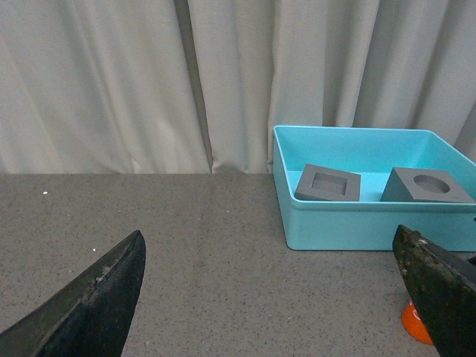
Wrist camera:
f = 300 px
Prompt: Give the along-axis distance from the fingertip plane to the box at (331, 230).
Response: 0.251 metres more.

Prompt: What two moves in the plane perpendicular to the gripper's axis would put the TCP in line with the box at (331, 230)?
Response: You'd move 0.123 metres to the right and 0.202 metres down.

